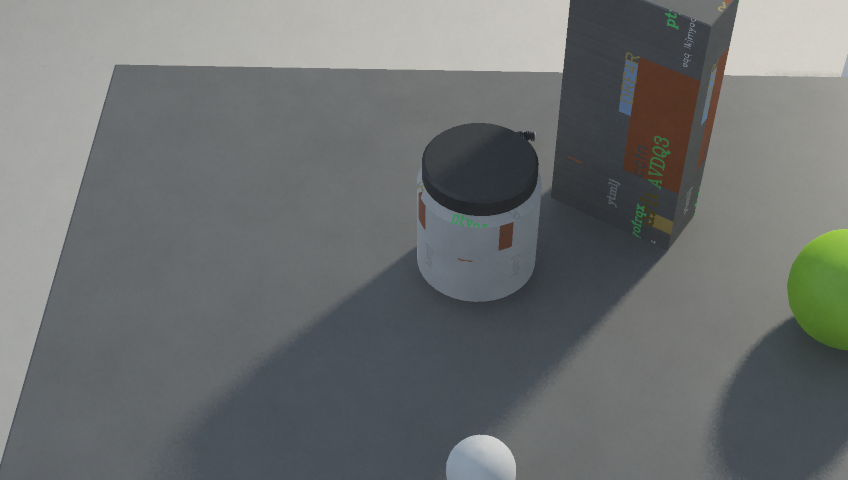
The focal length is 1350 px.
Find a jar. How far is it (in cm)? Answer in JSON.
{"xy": [478, 212], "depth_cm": 81.6}
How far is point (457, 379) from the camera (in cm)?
83.6
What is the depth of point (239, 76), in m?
1.036
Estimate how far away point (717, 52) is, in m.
0.808
